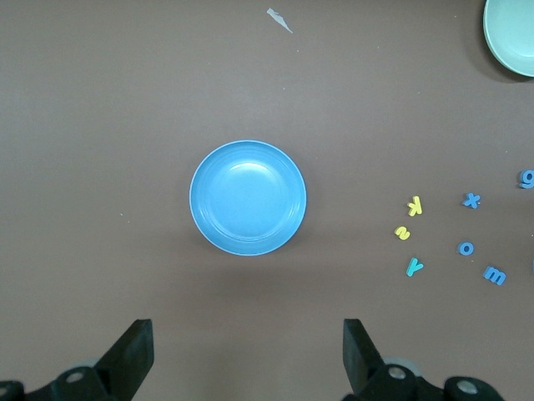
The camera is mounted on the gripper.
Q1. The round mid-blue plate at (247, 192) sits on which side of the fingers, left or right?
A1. Left.

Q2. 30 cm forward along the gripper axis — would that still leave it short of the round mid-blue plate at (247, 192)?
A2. Yes.

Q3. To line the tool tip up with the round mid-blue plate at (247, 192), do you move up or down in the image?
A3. Up.

